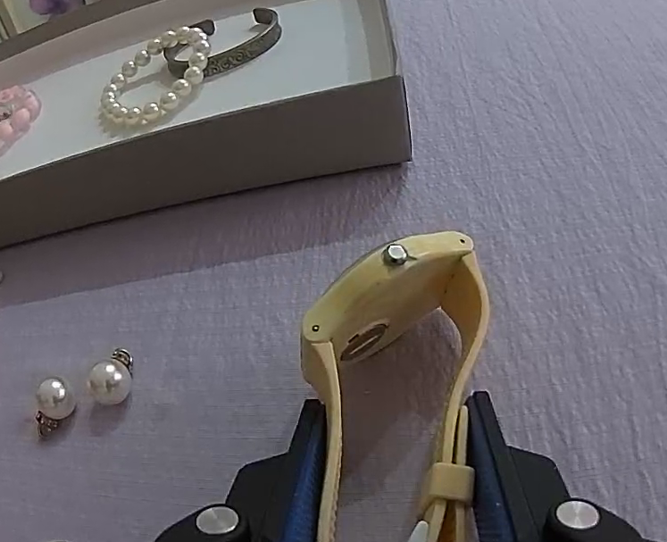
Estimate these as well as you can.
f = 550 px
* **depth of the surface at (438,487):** 0.094 metres.
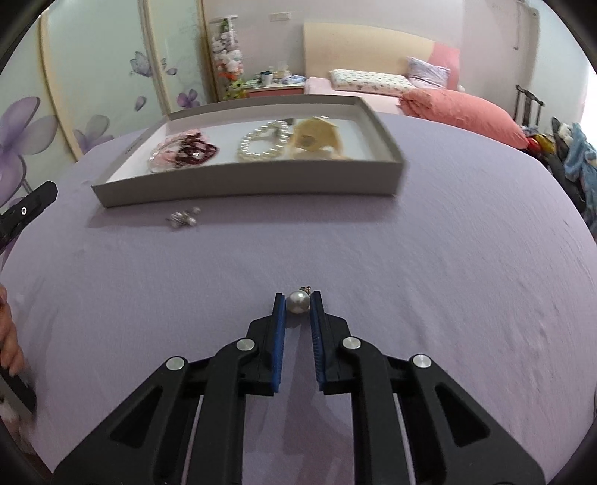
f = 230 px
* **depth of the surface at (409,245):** 0.156 metres.
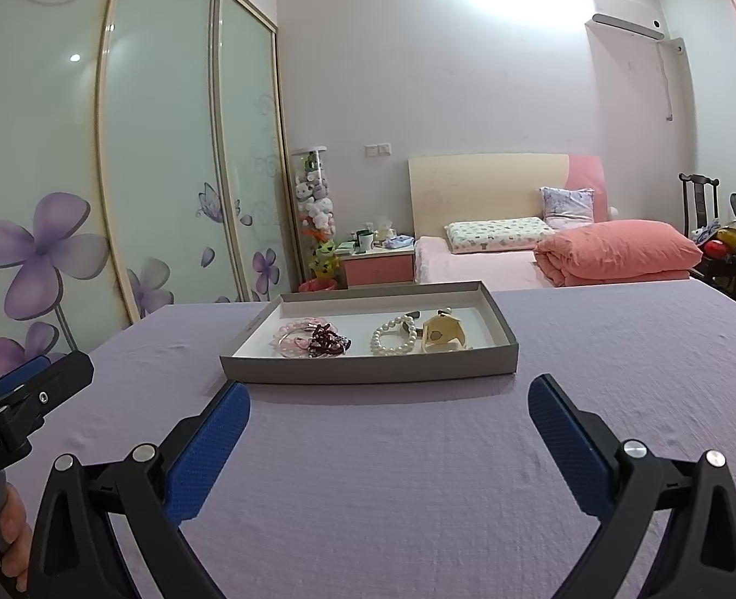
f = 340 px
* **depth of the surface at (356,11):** 1.850 metres.
